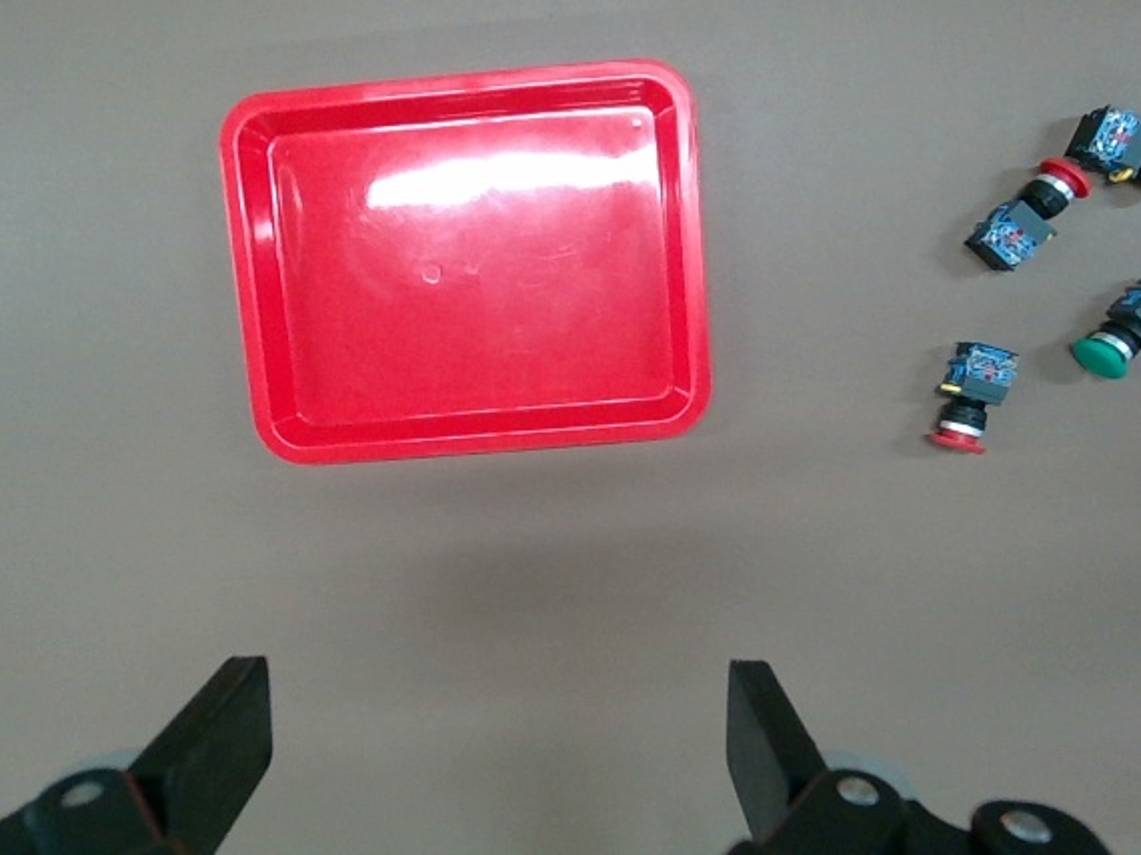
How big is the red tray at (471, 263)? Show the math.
Real span: about 32.8 cm
Opposite edges: (237, 281), (700, 245)
Span in the image = sqrt((700 - 237)^2 + (281 - 245)^2) = 464 px
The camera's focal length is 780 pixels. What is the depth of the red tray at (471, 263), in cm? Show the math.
Depth = focal length * real span / span in the image = 780 * 32.8 / 464 = 55.1 cm
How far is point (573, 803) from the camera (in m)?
0.63
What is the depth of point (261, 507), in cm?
59.8
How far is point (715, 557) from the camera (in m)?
0.60
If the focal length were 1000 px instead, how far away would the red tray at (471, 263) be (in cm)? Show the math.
Depth = focal length * real span / span in the image = 1000 * 32.8 / 464 = 70.7 cm
